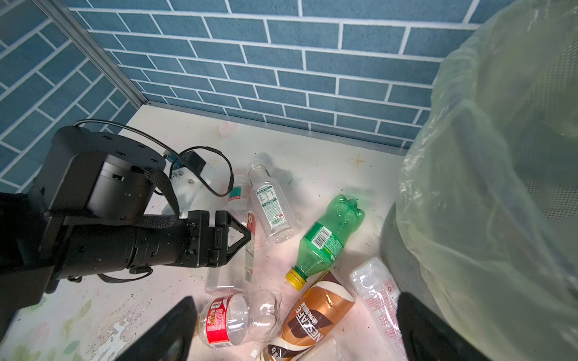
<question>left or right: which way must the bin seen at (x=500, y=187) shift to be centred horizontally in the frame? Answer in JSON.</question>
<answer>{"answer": "left"}</answer>
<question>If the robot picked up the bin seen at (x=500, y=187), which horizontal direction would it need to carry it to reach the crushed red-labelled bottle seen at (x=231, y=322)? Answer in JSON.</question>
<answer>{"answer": "left"}</answer>
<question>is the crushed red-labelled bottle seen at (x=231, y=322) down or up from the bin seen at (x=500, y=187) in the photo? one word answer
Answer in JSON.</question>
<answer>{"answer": "down"}</answer>
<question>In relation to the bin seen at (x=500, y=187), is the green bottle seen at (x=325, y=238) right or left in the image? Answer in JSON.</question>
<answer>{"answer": "left"}</answer>
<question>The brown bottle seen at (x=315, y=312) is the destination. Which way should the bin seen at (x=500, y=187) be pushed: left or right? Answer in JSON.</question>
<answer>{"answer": "left"}</answer>
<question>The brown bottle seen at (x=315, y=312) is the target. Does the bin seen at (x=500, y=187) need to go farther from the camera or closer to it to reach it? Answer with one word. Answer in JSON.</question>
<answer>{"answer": "farther"}</answer>
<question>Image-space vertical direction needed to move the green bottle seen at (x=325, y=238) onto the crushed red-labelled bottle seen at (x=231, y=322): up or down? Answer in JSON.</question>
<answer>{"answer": "down"}</answer>
